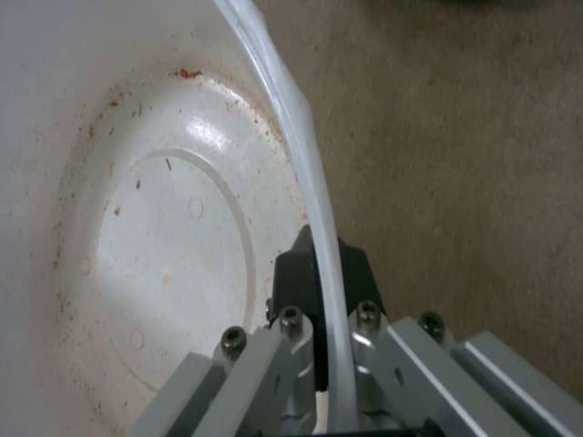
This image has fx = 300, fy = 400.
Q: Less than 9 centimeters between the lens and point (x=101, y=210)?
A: No.
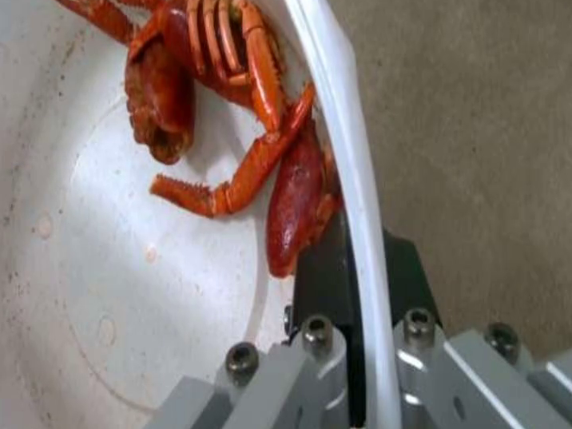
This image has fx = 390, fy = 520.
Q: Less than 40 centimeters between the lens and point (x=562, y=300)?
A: No.
